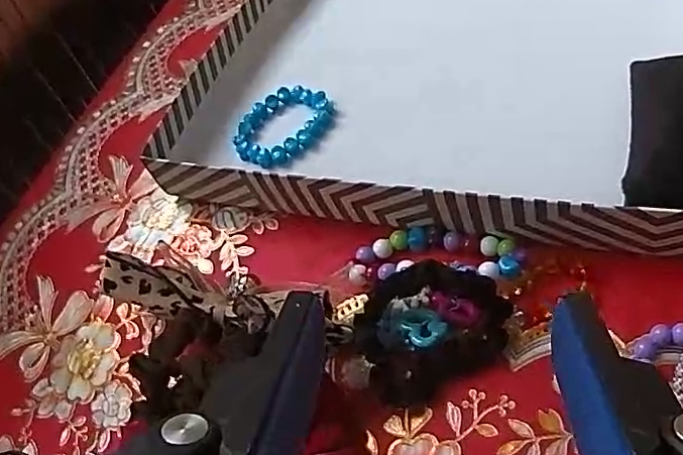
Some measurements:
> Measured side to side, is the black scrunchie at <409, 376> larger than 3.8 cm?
yes
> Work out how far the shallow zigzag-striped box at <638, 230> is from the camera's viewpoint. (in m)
0.257 m from the camera.
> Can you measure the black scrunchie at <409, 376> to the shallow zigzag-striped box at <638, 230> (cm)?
Somewhere around 11.5 cm.
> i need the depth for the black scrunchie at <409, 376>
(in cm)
About 24.6 cm from the camera.
